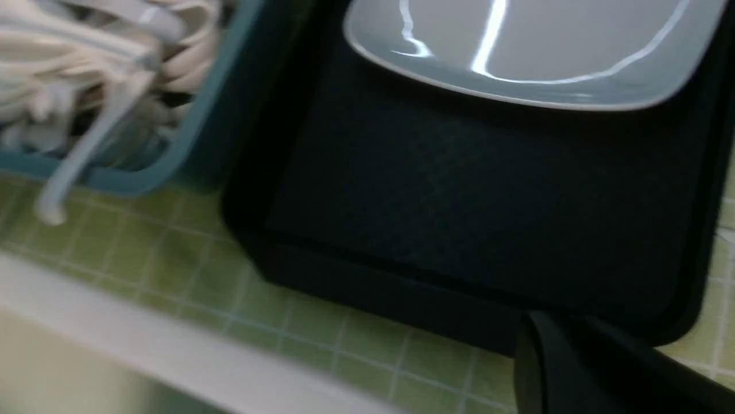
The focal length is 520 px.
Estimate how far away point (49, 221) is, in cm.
29.0
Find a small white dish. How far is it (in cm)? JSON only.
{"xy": [598, 55], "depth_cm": 35.1}
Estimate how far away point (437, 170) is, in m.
0.353
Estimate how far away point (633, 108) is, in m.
0.311
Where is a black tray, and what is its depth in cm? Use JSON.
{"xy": [448, 209], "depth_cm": 34.1}
